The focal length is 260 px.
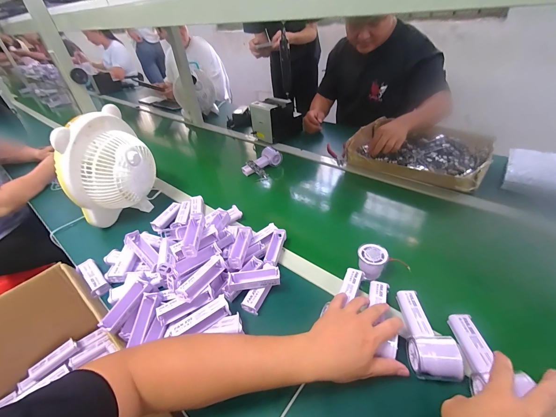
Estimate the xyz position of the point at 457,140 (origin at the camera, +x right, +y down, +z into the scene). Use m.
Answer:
(0.582, -0.221, 0.853)

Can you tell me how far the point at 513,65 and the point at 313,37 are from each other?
1137mm

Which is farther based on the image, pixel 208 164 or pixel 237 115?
pixel 208 164

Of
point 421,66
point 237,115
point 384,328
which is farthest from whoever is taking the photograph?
point 237,115

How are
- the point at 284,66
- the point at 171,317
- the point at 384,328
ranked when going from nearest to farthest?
the point at 384,328
the point at 171,317
the point at 284,66

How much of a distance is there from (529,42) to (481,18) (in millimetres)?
294

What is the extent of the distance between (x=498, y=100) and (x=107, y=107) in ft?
6.579

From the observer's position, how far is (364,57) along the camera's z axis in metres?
1.177

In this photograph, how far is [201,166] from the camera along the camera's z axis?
76.18 inches

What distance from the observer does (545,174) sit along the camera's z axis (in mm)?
678

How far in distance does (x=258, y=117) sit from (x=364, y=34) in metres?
0.600

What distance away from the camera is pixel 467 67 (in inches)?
63.20

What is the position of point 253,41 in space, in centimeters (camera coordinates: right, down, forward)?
(-12.6, -85.7, 134.3)

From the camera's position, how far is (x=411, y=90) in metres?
1.052

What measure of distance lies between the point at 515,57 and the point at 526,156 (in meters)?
1.175

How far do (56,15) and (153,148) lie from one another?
3.441ft

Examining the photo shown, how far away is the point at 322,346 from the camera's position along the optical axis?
1.158ft

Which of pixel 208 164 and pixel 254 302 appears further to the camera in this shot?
pixel 208 164

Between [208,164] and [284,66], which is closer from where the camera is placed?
[284,66]

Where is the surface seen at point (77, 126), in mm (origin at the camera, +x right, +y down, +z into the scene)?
(-470, -193, 615)

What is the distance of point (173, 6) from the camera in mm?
474

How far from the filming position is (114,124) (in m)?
0.696

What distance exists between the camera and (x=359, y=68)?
1206 mm
